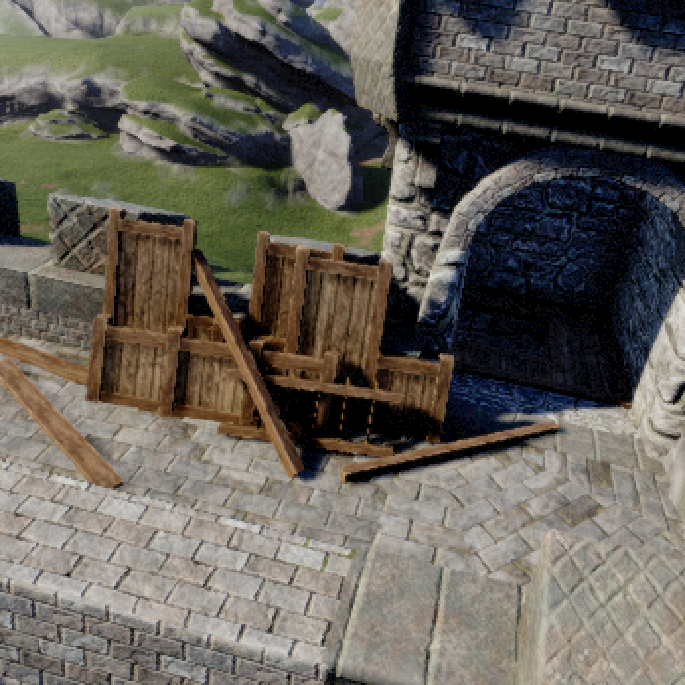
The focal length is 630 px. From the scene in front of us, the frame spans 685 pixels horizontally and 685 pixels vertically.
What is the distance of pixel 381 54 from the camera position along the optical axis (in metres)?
6.48

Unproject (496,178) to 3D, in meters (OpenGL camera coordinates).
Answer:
(1.82, 1.94, -7.06)

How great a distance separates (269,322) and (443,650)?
15.0 ft

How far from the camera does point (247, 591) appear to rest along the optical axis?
5154mm

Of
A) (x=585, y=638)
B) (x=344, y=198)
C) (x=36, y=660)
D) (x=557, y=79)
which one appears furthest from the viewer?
(x=344, y=198)

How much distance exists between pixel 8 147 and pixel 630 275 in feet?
193

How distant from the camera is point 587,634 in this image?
4069mm

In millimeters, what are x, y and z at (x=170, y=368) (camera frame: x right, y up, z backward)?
(-2067, -238, -8220)

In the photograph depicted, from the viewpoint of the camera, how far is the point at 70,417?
8230 millimetres

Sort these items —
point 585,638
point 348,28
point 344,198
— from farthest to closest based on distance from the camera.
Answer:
point 348,28
point 344,198
point 585,638

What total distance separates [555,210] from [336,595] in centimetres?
839

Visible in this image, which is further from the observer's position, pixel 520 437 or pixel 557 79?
pixel 520 437

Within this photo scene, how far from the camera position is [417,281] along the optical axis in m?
8.28

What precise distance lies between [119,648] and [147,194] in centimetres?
5095

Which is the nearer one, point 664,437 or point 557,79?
point 557,79

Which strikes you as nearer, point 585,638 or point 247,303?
point 585,638

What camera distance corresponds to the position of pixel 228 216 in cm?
5196

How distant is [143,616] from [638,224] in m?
9.50

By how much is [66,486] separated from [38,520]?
0.37 m

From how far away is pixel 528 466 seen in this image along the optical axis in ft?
26.4

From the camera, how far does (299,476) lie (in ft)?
25.1

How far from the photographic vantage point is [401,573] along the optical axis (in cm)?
532

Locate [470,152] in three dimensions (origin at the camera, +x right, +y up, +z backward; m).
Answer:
(1.56, 2.30, -7.25)
